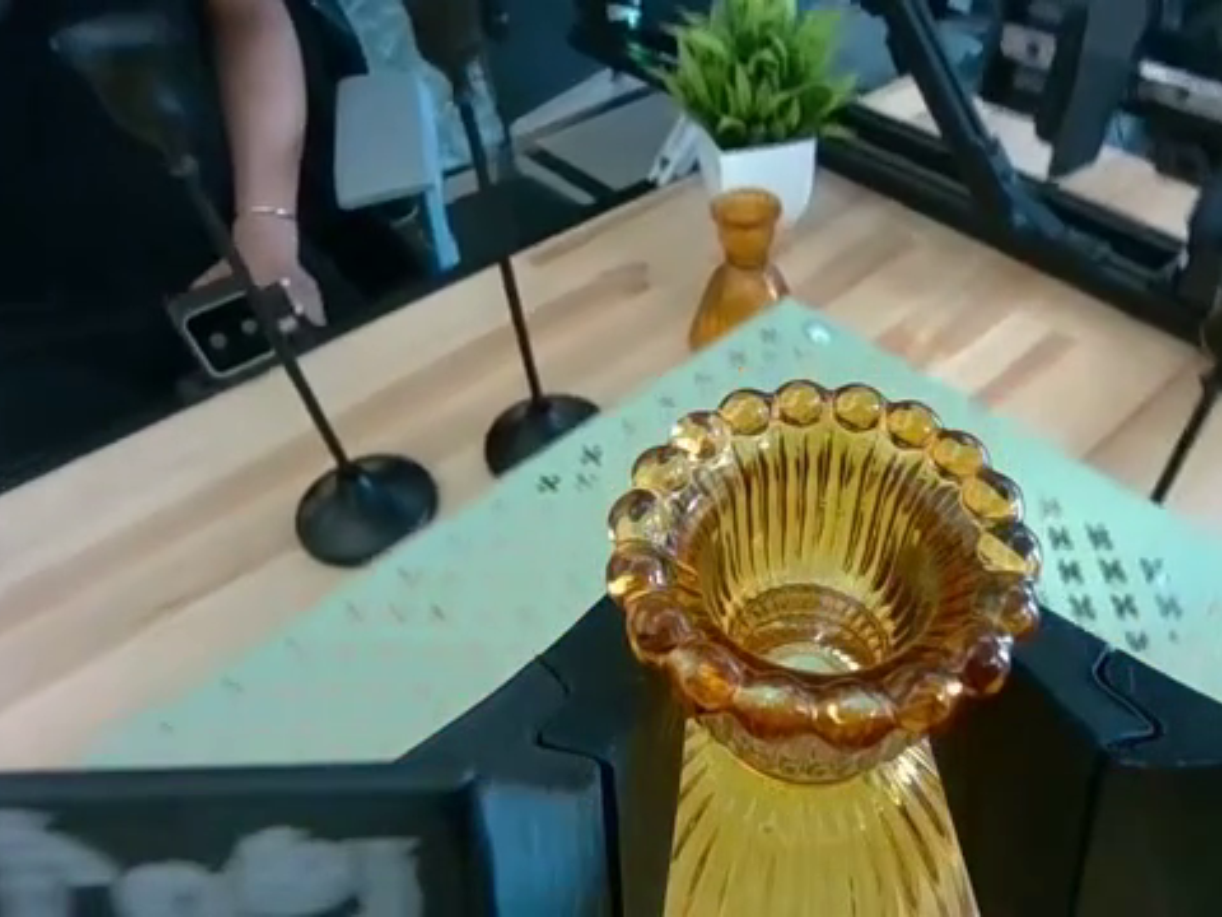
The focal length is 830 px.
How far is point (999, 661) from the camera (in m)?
0.074
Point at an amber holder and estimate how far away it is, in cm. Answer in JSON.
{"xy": [821, 592], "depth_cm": 10.2}
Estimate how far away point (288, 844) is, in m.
0.034
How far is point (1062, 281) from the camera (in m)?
0.549
